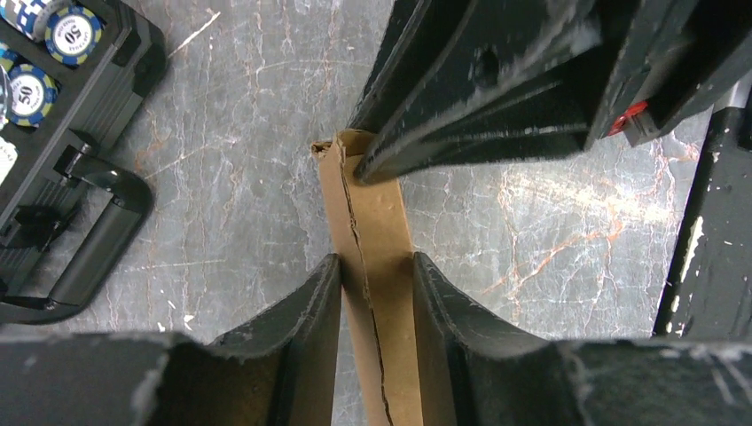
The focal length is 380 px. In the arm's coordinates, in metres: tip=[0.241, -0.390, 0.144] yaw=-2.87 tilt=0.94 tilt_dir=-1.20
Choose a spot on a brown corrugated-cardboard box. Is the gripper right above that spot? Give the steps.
Brown corrugated-cardboard box: pixel (364, 208)
Going straight down, the gripper lands at: (377, 262)
Error right in the picture ~ -0.004 m
Error up in the picture ~ 0.021 m
Picture right, in the arm's axes = (cos(yaw), sin(yaw)) = (cos(-2.87), sin(-2.87)) = (-0.963, -0.268)
Picture up, in the arm's axes = (-sin(yaw), cos(yaw)) = (0.268, -0.963)
Move = error right * picture right + error up * picture up = -0.004 * (-0.963, -0.268) + 0.021 * (0.268, -0.963) = (0.009, -0.019) m
New position = tip + move = (0.241, -0.390) + (0.009, -0.019) = (0.250, -0.409) m
Distance to move = sqrt(0.009**2 + (-0.019)**2) = 0.021 m
Lined up (within 0.02 m)? 0.021 >= 0.02, so no
